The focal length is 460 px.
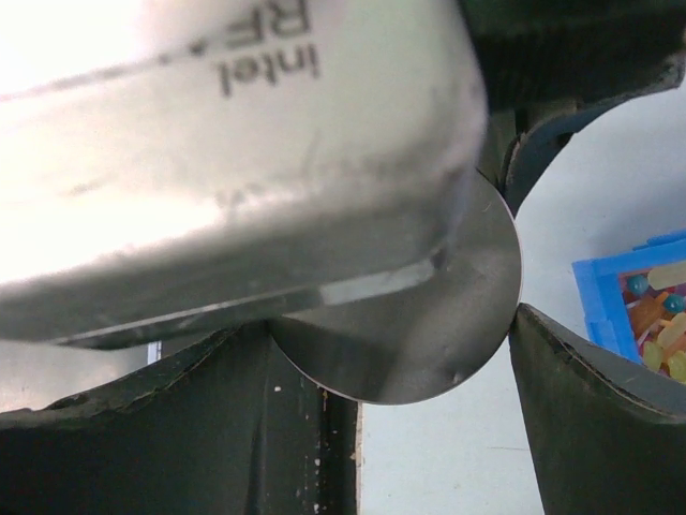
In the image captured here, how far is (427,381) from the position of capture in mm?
135

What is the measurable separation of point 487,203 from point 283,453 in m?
0.276

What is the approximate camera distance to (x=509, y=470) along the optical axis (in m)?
0.333

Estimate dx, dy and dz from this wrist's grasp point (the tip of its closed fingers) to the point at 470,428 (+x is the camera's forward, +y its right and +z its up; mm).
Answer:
(189, 81, -110)

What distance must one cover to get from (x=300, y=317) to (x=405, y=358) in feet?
0.111

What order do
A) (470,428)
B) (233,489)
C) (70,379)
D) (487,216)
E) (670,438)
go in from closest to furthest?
(670,438)
(233,489)
(487,216)
(470,428)
(70,379)

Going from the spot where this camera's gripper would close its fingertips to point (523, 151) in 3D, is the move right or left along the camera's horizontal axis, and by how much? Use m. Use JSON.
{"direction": "right", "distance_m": 0.032}

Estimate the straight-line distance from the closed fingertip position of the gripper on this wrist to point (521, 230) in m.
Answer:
0.236

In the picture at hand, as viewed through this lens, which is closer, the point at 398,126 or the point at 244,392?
the point at 398,126

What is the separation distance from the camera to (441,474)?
0.336 meters

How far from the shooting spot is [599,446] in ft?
0.252

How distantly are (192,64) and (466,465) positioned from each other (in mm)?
358

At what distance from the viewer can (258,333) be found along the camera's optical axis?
0.450 feet

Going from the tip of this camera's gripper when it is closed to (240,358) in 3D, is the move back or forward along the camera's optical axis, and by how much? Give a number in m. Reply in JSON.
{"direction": "back", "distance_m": 0.029}

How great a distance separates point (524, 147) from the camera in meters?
0.115

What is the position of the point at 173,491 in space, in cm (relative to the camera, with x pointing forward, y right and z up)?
(8.5, -3.0, -4.2)

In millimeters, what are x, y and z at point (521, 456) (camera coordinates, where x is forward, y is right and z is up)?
(333, 134, -149)

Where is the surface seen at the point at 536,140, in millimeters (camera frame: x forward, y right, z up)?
(111, 48, 29)

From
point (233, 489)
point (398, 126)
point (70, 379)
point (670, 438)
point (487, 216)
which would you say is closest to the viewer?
point (398, 126)

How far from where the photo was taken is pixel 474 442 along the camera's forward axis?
0.336 metres

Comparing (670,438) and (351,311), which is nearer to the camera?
(670,438)

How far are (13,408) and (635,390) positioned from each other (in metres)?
0.417

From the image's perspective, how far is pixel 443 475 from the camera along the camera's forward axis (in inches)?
13.23

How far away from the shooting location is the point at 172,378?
92mm

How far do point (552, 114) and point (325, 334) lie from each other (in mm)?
86

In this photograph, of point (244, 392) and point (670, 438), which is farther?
point (244, 392)

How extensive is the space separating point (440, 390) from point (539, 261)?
0.803 ft
